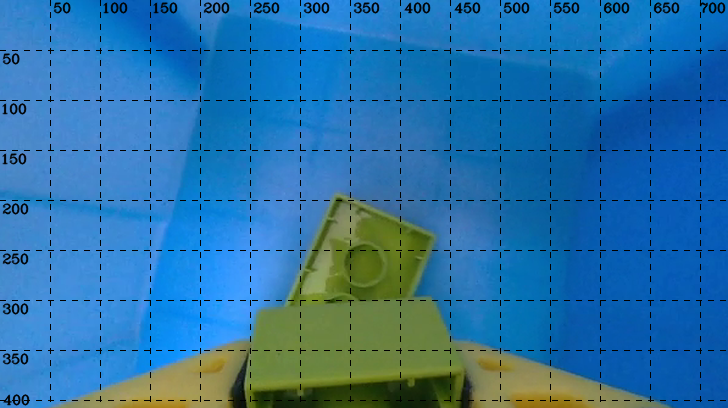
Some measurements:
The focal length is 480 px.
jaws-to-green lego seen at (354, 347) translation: 0.0 cm right, 1.6 cm up and 1.2 cm back
